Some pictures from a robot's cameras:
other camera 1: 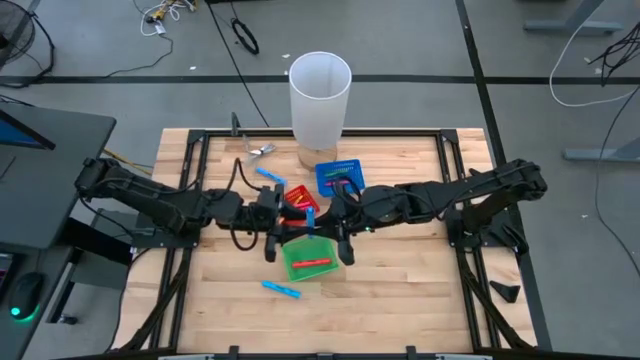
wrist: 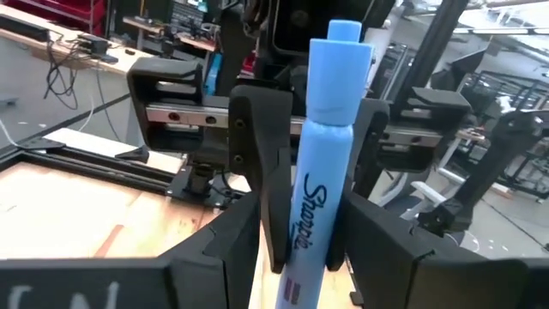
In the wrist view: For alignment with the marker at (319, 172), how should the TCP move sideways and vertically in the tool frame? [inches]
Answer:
right 0.1, then up 0.8
